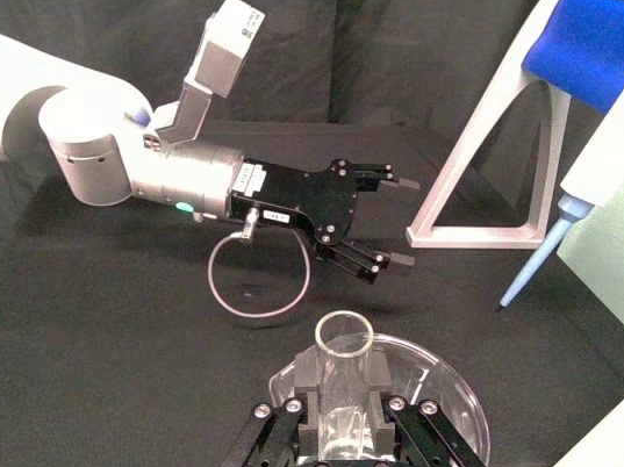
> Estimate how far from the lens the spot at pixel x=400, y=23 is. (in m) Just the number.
0.721
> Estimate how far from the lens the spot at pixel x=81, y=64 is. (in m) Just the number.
0.697
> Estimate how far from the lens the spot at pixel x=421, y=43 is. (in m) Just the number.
0.741
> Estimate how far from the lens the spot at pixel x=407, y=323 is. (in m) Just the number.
0.426
